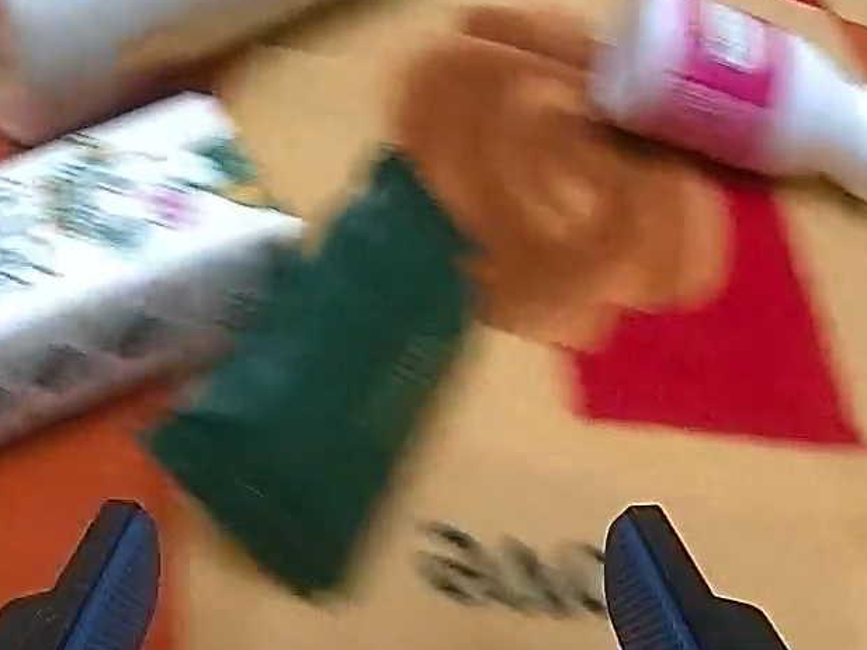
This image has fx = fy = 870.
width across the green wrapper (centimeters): 4.0
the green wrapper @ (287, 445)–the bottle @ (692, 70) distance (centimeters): 16.1
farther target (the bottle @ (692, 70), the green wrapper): bottle
